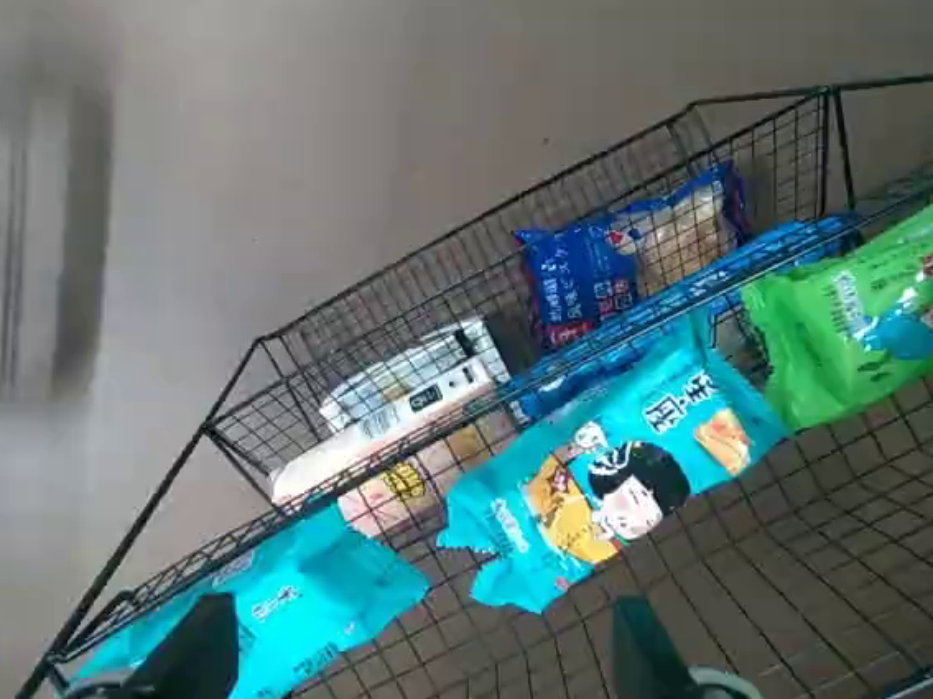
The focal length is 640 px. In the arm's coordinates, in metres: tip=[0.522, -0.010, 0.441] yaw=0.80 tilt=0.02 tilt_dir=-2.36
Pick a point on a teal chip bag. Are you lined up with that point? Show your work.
Teal chip bag: at (604, 490)
Going straight down, the gripper lands at: (442, 521)
Gap right in the image ≈ 0.052 m
Gap up in the image ≈ 0.014 m
Image right, in the arm's axes = (cos(yaw), sin(yaw)) = (cos(0.80), sin(0.80)) = (0.697, 0.717)
Image up, in the arm's axes = (-sin(yaw), cos(yaw)) = (-0.717, 0.697)
Move = gap right × image right + gap up × image up = 0.052 × (0.697, 0.717) + 0.014 × (-0.717, 0.697) = (0.026, 0.047) m
Goal = tip + move = (0.522, -0.010) + (0.026, 0.047) = (0.548, 0.037) m
Length of the move = √(0.026² + 0.047²) = 0.054 m
Lined up (within 0.02 m)? 0.054 ≥ 0.02, so no
